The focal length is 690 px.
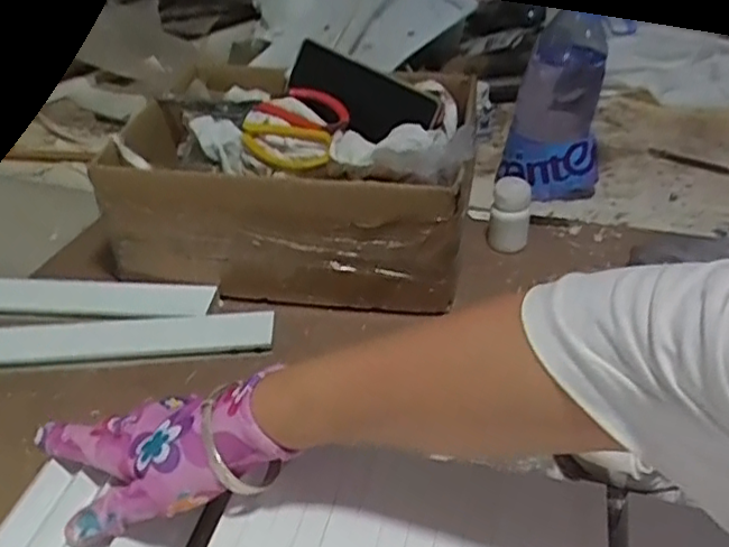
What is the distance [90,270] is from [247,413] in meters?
0.373

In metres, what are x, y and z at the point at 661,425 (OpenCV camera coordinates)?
(0.118, 0.060, 0.273)

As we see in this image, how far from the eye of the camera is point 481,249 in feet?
2.294

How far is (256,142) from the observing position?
2.203 feet

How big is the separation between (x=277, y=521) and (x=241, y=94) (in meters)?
0.517

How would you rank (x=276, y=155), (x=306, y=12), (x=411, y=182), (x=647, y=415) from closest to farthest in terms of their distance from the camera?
(x=647, y=415)
(x=411, y=182)
(x=276, y=155)
(x=306, y=12)

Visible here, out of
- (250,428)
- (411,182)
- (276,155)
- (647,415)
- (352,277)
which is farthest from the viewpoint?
(276,155)

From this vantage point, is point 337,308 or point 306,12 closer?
point 337,308

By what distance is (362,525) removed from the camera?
1.279 feet

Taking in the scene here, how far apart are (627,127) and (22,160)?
790 millimetres

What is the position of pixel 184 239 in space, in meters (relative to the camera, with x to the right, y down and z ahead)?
(-0.157, -0.030, 0.600)

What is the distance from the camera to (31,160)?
2.935 feet

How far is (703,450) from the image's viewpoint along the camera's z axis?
26.6 centimetres

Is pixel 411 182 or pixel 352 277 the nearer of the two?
pixel 411 182

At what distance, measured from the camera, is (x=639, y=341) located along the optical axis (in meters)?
0.272

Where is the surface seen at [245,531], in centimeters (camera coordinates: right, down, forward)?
(-6.8, 14.6, 38.9)

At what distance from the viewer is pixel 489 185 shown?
33.25 inches

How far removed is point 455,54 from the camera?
3.855 ft

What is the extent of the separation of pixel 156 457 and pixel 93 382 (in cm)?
19.4

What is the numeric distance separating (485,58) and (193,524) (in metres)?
0.927

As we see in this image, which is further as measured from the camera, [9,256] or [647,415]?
[9,256]

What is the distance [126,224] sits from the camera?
604 millimetres

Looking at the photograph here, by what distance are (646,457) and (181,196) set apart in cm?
41.8
